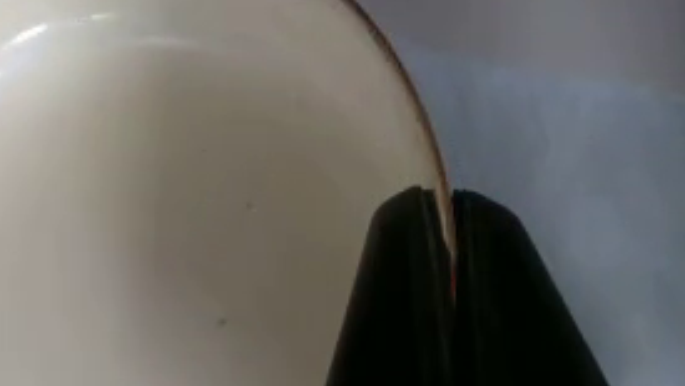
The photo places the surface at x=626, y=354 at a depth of 0.67 metres.
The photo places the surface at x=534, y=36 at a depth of 0.57 metres.
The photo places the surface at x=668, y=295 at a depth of 0.66 metres.
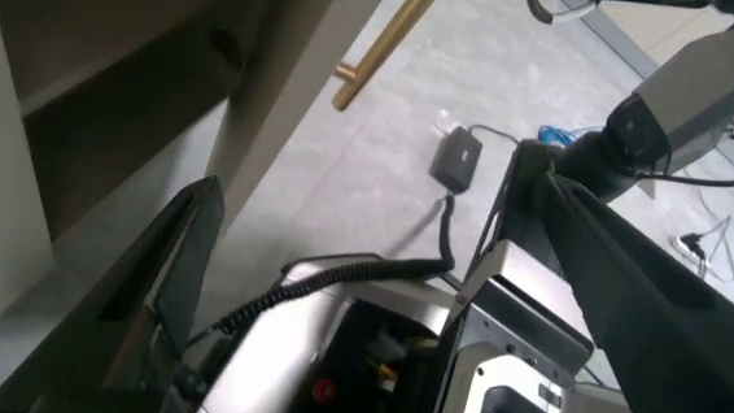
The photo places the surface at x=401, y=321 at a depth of 0.64 metres.
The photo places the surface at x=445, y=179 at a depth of 1.28 metres.
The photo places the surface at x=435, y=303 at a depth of 0.67 metres.
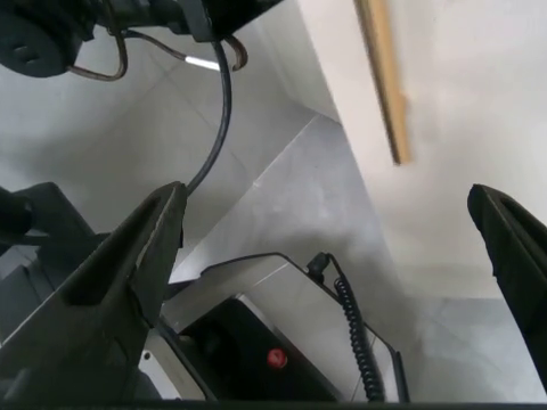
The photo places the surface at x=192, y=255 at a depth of 1.03 metres.
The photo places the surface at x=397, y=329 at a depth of 0.70 metres.
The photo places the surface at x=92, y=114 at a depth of 0.66 metres.
